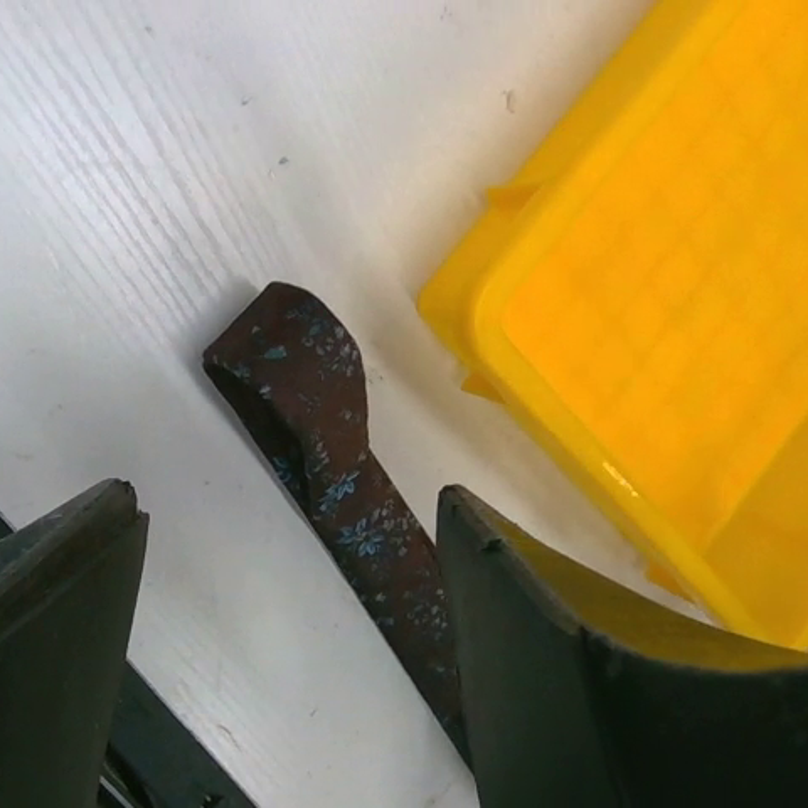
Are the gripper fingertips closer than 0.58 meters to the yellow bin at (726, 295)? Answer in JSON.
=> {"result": true}
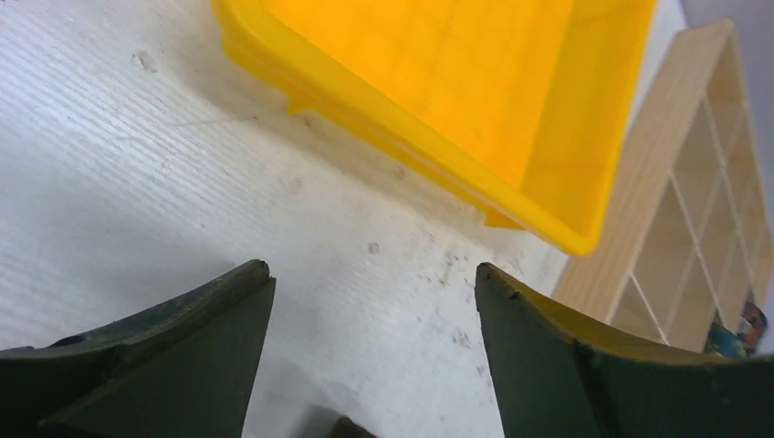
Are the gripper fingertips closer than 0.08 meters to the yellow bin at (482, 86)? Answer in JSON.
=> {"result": false}
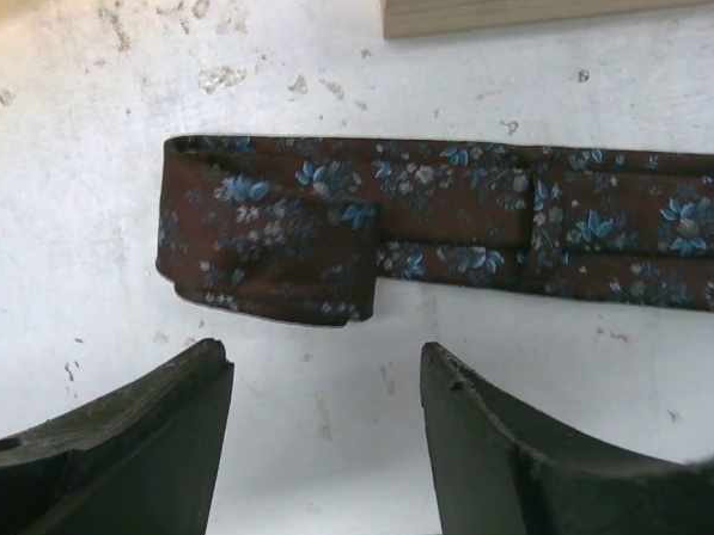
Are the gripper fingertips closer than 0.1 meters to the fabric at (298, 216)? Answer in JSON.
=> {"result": true}
